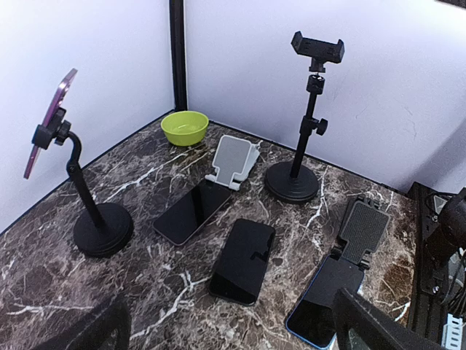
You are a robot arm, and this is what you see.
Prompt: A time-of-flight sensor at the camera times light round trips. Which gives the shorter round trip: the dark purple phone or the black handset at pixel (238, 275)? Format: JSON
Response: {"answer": "the dark purple phone"}

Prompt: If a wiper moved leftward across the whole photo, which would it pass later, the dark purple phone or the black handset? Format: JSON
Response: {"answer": "the dark purple phone"}

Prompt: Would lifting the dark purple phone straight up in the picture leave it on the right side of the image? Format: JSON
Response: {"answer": "no"}

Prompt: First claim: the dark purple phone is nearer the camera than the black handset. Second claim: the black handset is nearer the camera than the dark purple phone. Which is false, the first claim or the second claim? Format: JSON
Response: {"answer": "the second claim"}

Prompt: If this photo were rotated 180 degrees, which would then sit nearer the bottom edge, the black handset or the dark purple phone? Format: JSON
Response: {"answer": "the dark purple phone"}

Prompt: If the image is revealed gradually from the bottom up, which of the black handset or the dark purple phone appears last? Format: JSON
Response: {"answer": "the dark purple phone"}

